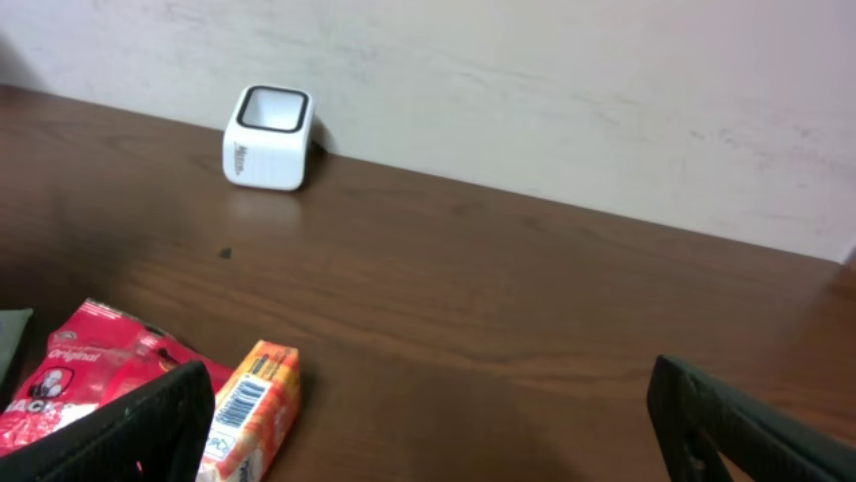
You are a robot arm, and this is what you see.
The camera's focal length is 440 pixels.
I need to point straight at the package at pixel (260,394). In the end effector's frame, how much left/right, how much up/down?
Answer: 8.2 centimetres left, 8.7 centimetres down
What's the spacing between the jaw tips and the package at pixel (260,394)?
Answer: roughly 15.0 centimetres
